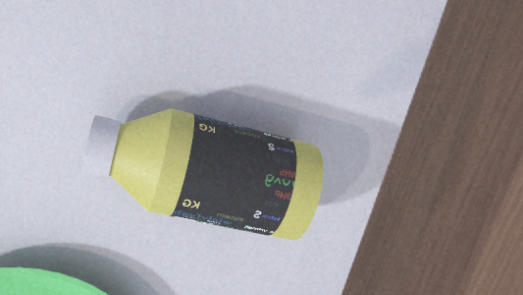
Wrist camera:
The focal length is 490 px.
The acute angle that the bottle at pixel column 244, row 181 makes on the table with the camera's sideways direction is 18°.
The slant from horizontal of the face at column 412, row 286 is 90°.
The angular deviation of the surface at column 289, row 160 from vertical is 39°.
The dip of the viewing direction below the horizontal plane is 68°.
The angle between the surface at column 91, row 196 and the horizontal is 0°.
